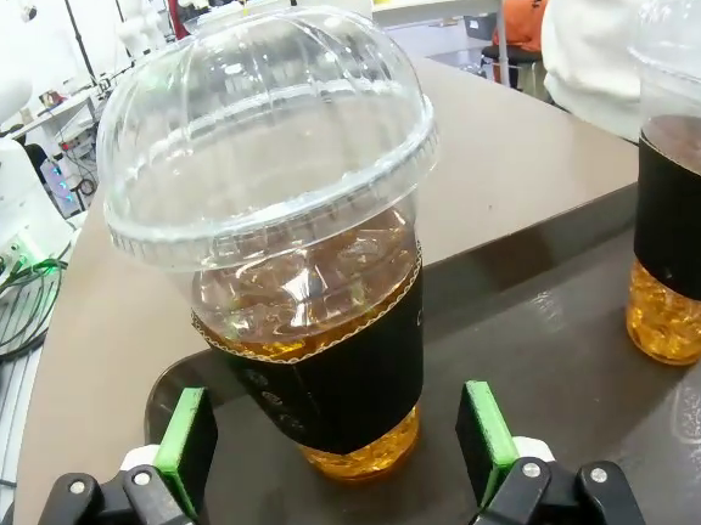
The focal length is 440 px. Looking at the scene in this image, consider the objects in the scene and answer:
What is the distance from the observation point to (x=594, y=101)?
45.8cm

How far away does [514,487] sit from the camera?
7.9 centimetres

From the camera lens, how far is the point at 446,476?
0.178m

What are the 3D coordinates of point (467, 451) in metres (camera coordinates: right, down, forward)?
(0.034, 0.054, 0.116)

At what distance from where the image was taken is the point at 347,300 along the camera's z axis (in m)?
0.114

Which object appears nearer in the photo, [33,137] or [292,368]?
[292,368]

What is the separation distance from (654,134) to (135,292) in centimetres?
37.0

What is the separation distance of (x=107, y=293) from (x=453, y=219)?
0.299 meters

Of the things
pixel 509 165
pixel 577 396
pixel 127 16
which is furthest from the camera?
pixel 127 16

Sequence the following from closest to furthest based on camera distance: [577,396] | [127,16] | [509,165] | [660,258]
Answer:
[660,258] < [577,396] < [509,165] < [127,16]

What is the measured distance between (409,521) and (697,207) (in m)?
0.174

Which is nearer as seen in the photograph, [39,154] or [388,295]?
[388,295]

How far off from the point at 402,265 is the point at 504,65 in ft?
8.674

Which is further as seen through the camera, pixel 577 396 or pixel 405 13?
pixel 405 13

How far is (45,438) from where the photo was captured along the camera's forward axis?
0.228m

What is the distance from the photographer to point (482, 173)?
0.381 m

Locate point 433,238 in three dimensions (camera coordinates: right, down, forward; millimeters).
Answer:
(61, -17, 317)

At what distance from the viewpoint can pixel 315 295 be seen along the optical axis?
0.362ft

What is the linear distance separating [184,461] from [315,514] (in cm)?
10.3

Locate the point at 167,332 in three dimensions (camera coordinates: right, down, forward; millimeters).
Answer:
(-130, 49, 292)

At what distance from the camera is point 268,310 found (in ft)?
0.364

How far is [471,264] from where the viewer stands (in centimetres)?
25.2

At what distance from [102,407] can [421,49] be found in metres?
4.815
